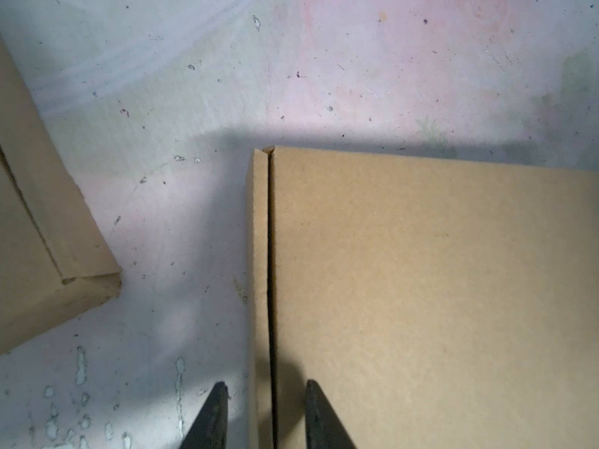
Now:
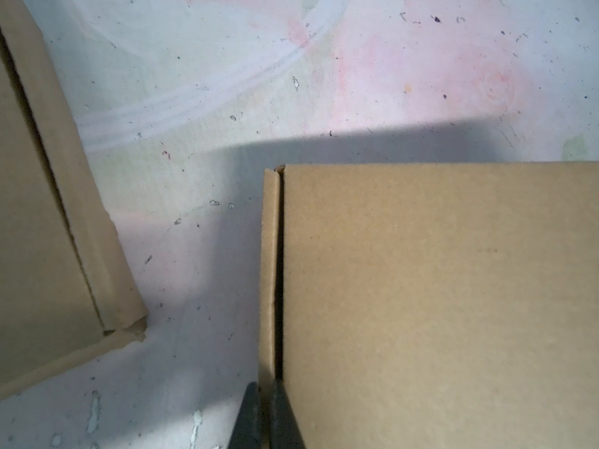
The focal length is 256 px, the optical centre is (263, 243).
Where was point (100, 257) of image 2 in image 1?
[51, 210]
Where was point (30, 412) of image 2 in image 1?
[21, 368]
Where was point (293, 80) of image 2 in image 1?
[254, 19]
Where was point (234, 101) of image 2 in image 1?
[191, 49]
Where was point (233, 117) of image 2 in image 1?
[191, 67]
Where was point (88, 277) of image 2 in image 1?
[40, 229]
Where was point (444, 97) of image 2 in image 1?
[425, 22]
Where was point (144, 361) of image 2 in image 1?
[123, 316]
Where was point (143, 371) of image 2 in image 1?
[123, 326]
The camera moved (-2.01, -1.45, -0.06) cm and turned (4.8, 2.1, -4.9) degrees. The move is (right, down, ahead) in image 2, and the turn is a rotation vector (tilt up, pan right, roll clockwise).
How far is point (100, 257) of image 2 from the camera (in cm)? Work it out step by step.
Match in image 1: (51, 210)
Lens distortion: small
Corrected for the turn = (51, 210) rotated by (-4.8, -2.1, 4.9) degrees = (40, 212)
Shift in x = 40 - 100 = -60 px
Pixels from centre = 40 - 263 = -223 px
Depth = (focal length × move right - pixels from centre × move ahead) / shift = (256 × (-2.01) - (-223) × (-0.06)) / (-60) = (-514.56 - 13.38) / (-60) = -527.94 / (-60) = 8.8 cm
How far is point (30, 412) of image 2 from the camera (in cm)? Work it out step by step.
Match in image 1: (21, 368)
Lens distortion: small, but non-square pixels can throw off triangulation
Estimated depth ≈ 11.0 cm
